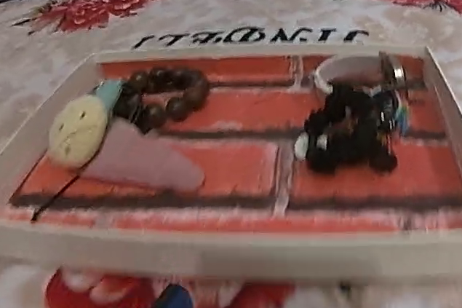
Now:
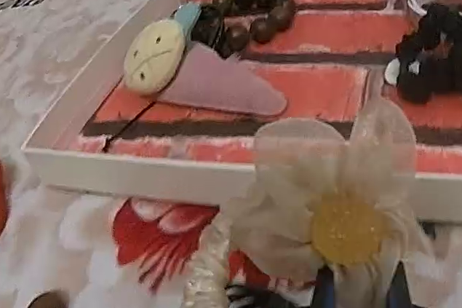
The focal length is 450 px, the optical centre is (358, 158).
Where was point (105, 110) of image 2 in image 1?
[31, 182]
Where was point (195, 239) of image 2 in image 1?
[126, 307]
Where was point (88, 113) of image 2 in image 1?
[15, 184]
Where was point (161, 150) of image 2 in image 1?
[87, 222]
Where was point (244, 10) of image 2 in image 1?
[160, 88]
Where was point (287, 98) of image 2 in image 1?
[204, 173]
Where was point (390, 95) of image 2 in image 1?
[300, 168]
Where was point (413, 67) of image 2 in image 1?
[321, 142]
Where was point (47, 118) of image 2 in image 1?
out of view
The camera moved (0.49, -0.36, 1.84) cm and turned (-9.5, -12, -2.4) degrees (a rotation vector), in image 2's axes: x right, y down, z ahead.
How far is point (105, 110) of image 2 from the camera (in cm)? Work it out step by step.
Match in image 1: (31, 182)
Lens distortion: too large to triangulate
Depth by eye: about 29.1 cm
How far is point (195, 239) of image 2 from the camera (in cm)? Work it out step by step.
Match in image 1: (126, 307)
Lens distortion: too large to triangulate
Depth by eye: about 21.2 cm
